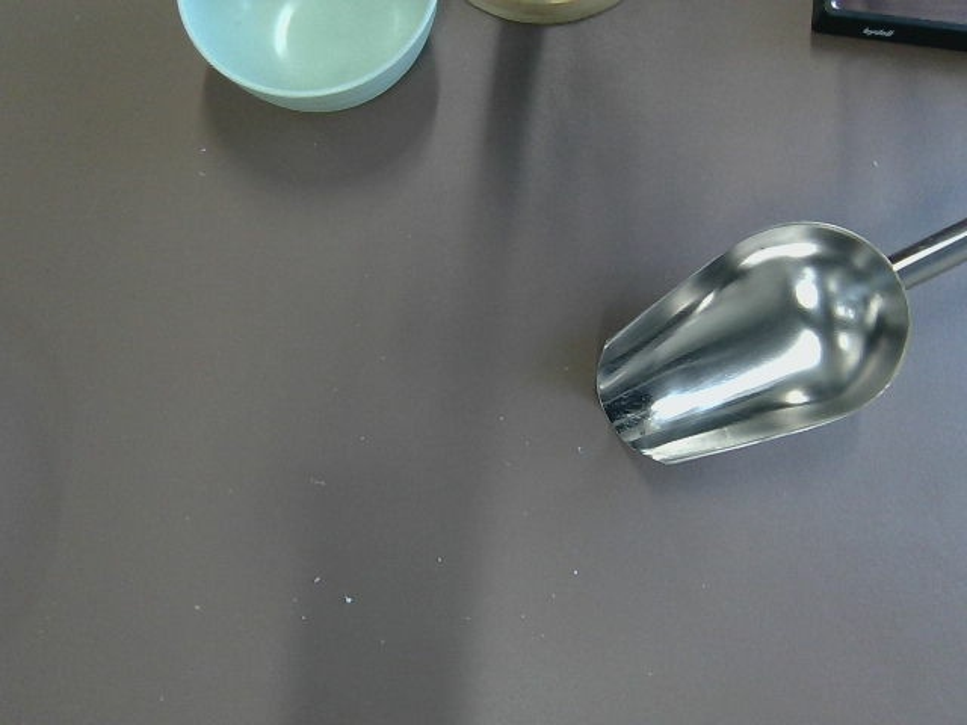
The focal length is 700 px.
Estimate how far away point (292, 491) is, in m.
0.371
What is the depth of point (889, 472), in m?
0.358
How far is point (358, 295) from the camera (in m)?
0.384
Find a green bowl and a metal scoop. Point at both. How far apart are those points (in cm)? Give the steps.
Green bowl: pixel (308, 46), depth ≈ 39.9 cm
Metal scoop: pixel (756, 339), depth ≈ 34.5 cm
Offset in the image plane ≈ 28.9 cm
Depth offset = 39.9 - 34.5 = 5.4 cm
Straight-line distance = √(offset in the image plane² + depth offset²) = √(28.9² + 5.4²) = 29.4 cm
